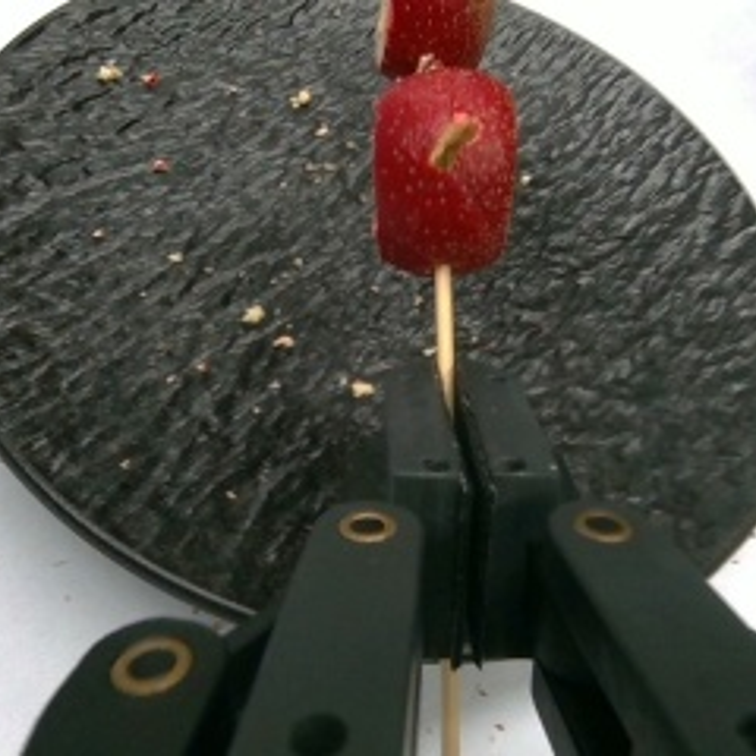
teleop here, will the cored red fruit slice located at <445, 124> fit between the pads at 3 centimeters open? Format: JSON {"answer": true}
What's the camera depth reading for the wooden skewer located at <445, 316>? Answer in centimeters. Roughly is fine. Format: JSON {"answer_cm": 10}
